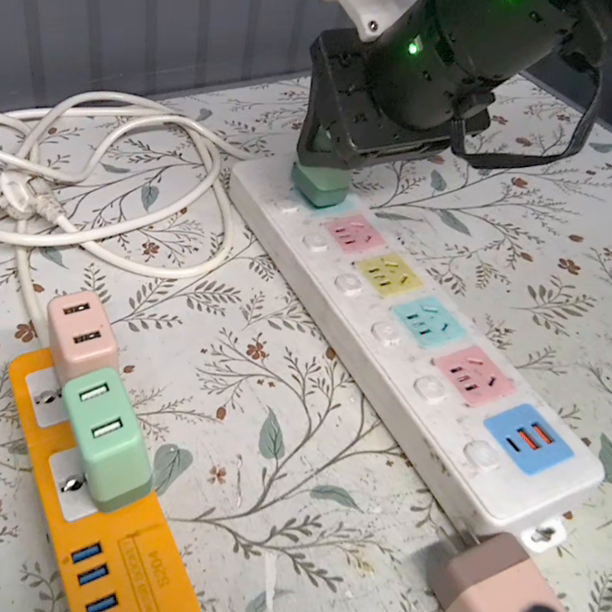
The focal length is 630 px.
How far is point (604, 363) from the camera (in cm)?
40.9
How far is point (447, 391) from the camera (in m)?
0.34
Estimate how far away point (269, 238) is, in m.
0.46
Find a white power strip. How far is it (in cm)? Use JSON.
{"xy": [505, 466], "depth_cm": 29.9}
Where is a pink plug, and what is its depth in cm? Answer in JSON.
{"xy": [85, 350], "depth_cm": 28.4}
